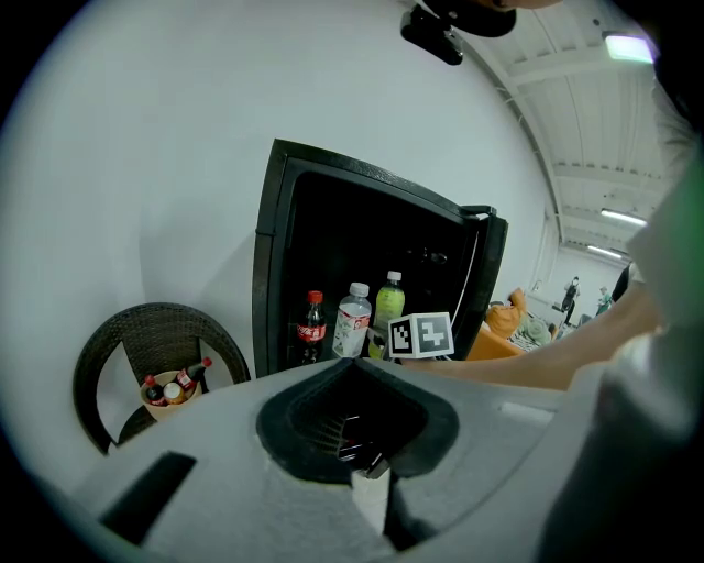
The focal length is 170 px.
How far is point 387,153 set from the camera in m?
0.58

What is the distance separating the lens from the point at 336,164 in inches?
7.07

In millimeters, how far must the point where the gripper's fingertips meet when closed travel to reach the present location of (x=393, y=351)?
177

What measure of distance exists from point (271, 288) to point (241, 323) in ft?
1.64

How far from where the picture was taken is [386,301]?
365 mm

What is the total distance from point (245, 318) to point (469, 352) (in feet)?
2.28

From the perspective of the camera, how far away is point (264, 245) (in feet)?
0.59

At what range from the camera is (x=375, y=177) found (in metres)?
0.20

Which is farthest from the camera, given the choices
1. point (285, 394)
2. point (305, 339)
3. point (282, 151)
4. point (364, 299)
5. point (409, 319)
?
point (364, 299)

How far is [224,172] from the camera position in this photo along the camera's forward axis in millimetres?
392

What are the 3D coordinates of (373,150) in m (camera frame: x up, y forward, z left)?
(0.506, 0.553, -0.080)

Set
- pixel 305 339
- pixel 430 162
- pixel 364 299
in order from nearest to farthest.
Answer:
pixel 305 339, pixel 364 299, pixel 430 162

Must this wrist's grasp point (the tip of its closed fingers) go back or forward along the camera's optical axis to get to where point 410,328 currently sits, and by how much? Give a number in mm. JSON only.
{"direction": "forward", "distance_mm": 124}

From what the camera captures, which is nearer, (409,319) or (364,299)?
(409,319)

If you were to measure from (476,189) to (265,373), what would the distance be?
1329 mm

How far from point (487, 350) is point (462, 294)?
3.390 feet

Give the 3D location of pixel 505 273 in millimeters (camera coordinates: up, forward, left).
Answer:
(57, 1364, -1580)

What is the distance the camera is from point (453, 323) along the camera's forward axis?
30.8 centimetres

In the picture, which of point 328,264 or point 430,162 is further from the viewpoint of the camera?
point 430,162

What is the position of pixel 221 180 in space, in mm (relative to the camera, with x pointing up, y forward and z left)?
(309, 396, 413)

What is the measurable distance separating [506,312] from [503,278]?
476mm

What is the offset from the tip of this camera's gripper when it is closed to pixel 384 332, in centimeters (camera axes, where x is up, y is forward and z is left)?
(-7.0, 25.6, -6.4)

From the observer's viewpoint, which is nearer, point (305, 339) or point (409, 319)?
point (409, 319)

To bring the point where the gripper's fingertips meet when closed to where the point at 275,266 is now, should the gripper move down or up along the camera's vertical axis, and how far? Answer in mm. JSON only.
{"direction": "up", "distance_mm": 68}

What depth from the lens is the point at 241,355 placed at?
43.6cm

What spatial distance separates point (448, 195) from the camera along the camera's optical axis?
0.76 meters
